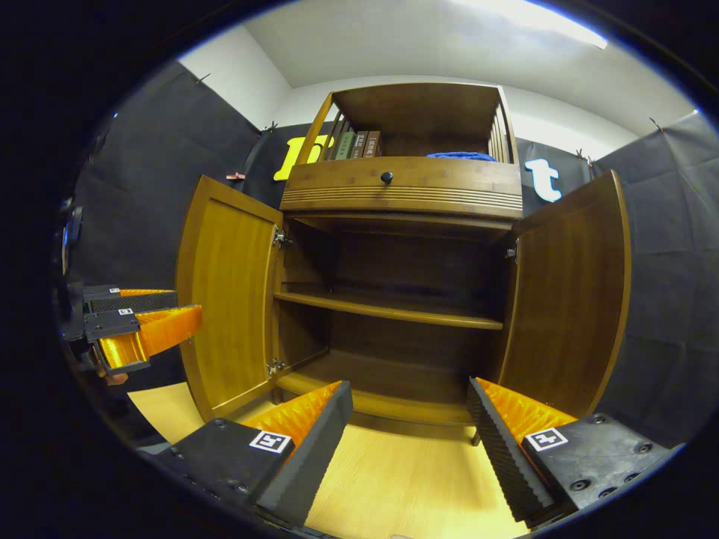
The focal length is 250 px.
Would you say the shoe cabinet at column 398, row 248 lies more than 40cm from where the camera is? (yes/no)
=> yes
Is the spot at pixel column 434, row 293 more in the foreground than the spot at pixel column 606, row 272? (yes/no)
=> no
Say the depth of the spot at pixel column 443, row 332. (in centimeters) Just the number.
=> 78.4
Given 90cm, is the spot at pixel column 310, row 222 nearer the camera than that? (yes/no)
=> yes
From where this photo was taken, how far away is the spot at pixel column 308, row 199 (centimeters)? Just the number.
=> 54.2
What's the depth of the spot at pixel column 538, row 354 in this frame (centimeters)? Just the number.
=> 25.2
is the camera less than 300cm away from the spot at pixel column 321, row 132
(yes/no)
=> yes
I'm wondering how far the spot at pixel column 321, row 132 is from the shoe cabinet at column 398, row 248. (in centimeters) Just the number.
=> 83.3
